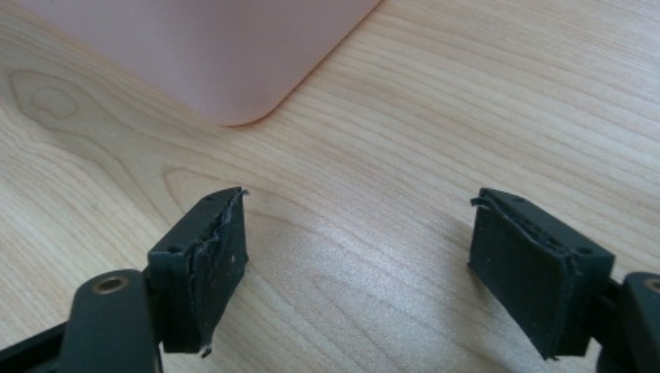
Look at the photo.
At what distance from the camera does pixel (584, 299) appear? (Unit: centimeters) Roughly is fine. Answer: 6
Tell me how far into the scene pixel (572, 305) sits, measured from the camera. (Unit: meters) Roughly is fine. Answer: 0.06
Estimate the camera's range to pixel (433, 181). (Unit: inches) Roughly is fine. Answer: 5
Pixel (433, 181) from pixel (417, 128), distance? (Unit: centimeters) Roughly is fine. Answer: 2
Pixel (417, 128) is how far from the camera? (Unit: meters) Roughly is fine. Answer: 0.13
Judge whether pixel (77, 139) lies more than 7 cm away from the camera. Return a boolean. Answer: true
